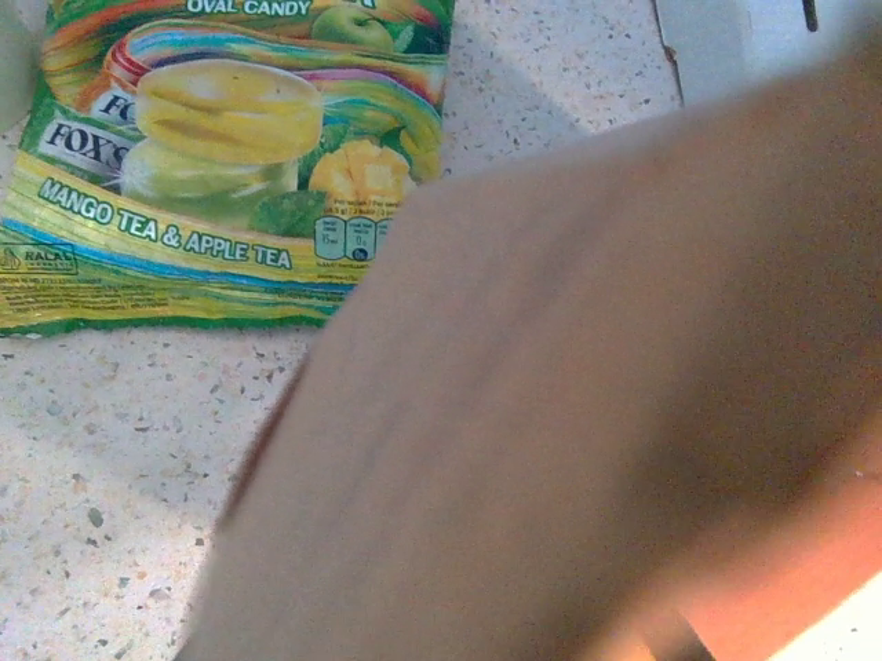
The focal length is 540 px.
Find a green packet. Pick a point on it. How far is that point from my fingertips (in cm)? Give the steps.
Where the fingertips would meet: pixel (448, 526), depth ≈ 9.3 cm
Green packet: pixel (225, 152), depth ≈ 14.5 cm
Forward = object depth − fingertip depth = 14.5 − 9.3 = 5.2 cm
Right of the fingertips ≈ -6.0 cm
Down from the fingertips ≈ -8.2 cm
Total distance = √(forward² + right² + down²) = √(5.2² + (-6.0)² + (-8.2)²) = 11.4 cm
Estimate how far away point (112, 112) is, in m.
0.145
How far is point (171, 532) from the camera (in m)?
0.156
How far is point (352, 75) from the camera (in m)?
0.153
